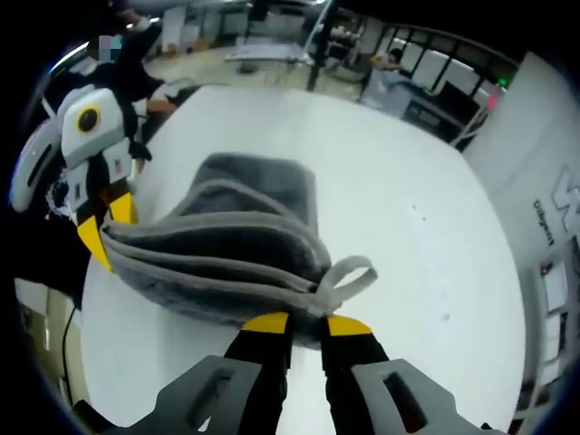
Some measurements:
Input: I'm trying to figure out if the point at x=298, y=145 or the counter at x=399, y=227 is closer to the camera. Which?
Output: the counter at x=399, y=227
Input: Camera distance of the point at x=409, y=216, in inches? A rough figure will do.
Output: about 13 in
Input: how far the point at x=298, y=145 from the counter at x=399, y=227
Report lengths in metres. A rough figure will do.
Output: about 0.25 m
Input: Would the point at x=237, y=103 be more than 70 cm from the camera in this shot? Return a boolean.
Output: false
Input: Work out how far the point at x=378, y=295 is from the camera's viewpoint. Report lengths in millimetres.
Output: about 239 mm
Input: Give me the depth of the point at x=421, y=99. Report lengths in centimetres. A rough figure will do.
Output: about 148 cm
